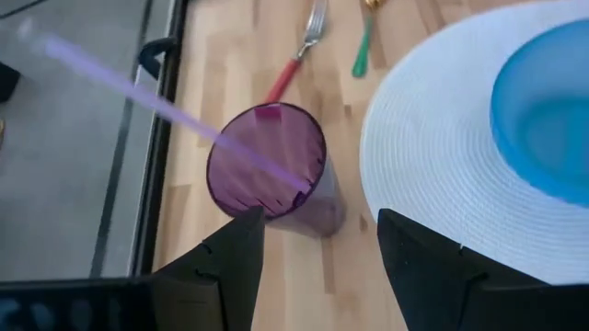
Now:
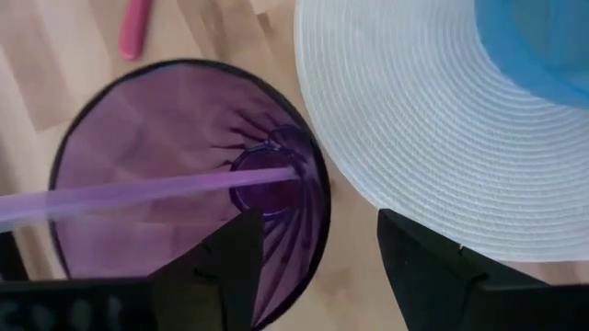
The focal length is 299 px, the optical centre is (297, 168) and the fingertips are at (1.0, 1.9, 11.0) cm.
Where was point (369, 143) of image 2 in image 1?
[400, 204]
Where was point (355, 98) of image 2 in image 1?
[397, 171]
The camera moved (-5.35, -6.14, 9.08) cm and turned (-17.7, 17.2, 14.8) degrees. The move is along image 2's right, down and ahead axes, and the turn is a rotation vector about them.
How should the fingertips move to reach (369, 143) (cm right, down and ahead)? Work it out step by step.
In image 1: (400, 204)
Lens distortion: small
Corrected for the turn = (400, 204) rotated by (17.7, -17.2, -14.8) degrees = (301, 96)
Shift in x = 301 - 369 = -68 px
Pixels from centre = 301 - 297 = 4 px
Depth = (focal length * move right - pixels from centre * move ahead) / shift = (299 * (-5.35) - 4 * 9.08) / (-68) = (-1599.65 - 36.32) / (-68) = -1635.97 / (-68) = 24.1 cm
Right of the camera = (x - centre x) * depth / focal length = (369 - 297) * 24.1 / 299 = 5.8 cm
Down from the camera = (y - centre y) * depth / focal length = (143 - 168) * 24.1 / 299 = -2.0 cm
From the fingertips = (right, down, depth) - fingertips = (5.8, -2.0, 24.1) - (1.0, 1.9, 11.0) = (4.8, -3.9, 13.1) cm
Would closing now pinch that exact spot? no
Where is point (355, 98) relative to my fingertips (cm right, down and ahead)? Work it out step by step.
In image 1: (397, 171)
Lens distortion: small
Corrected for the turn = (397, 171) rotated by (17.7, -17.2, -14.8) degrees = (292, 64)
Shift in x = 292 - 355 = -63 px
Pixels from centre = 292 - 297 = -5 px
Depth = (focal length * move right - pixels from centre * move ahead) / shift = (299 * (-5.35) - (-5) * 9.08) / (-63) = (-1599.65 - (-45.4)) / (-63) = -1554.25 / (-63) = 24.7 cm
Right of the camera = (x - centre x) * depth / focal length = (355 - 297) * 24.7 / 299 = 4.8 cm
Down from the camera = (y - centre y) * depth / focal length = (98 - 168) * 24.7 / 299 = -5.8 cm
From the fingertips = (right, down, depth) - fingertips = (4.8, -5.8, 24.7) - (1.0, 1.9, 11.0) = (3.8, -7.7, 13.7) cm
Would closing now pinch that exact spot? no
